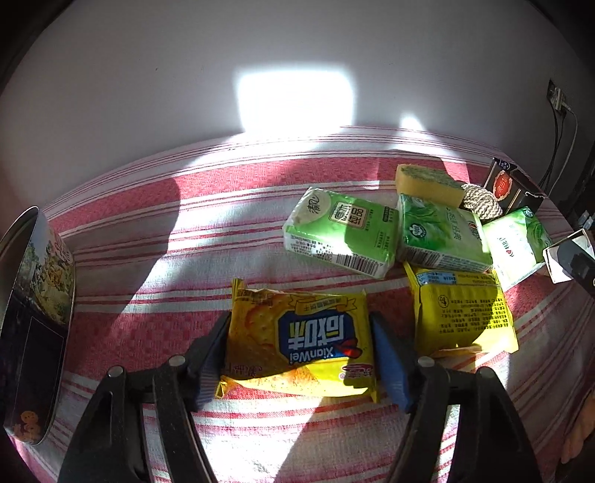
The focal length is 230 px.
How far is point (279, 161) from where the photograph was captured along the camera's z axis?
0.238 metres

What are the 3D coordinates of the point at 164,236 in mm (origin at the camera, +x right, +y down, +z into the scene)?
(-113, -17, 169)

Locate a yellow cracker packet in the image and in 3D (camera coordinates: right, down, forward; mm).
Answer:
[301,342], at (1, 38, 95)

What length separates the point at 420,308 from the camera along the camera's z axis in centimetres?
11.1

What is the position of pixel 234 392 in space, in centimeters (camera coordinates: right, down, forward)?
(-3.3, 7.0, 9.9)

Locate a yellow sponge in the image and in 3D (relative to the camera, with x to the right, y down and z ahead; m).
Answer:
(428, 184), at (0.101, -0.056, 0.152)

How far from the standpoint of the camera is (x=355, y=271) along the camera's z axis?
140 millimetres

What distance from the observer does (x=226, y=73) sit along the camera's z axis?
0.228m

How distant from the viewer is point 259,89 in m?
0.259

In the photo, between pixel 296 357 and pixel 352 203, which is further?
pixel 352 203

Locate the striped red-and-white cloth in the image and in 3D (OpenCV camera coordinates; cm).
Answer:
(149, 282), at (-10.9, 2.0, 14.0)

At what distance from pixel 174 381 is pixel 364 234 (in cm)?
11.8

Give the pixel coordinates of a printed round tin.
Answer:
(37, 320)

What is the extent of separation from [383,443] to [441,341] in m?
0.061

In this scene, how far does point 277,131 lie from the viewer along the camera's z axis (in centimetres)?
29.8

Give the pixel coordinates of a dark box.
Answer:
(511,188)

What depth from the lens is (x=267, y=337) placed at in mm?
96

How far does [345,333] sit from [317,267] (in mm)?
57

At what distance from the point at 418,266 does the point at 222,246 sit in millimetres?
137

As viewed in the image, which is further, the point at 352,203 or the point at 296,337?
the point at 352,203

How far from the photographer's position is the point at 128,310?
12.6cm

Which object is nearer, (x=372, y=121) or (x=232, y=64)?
(x=232, y=64)
